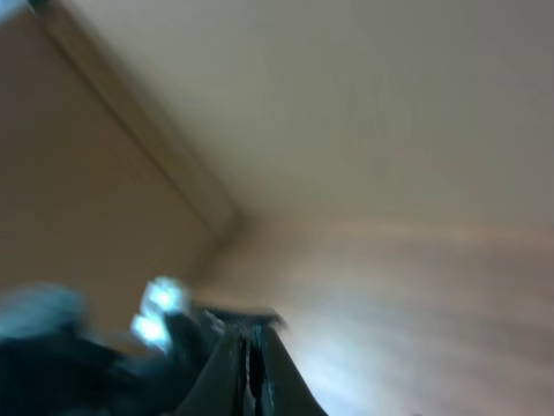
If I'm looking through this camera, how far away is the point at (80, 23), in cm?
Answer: Approx. 83.7 cm.
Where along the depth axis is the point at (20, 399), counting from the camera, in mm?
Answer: Approx. 225 mm.
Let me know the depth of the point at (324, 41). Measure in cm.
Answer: Approx. 57.9 cm.
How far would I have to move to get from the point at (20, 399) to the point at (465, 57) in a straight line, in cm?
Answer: Approx. 58.6 cm.
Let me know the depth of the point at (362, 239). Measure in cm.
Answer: Approx. 82.4 cm.
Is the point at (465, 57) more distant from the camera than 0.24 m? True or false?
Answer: True.
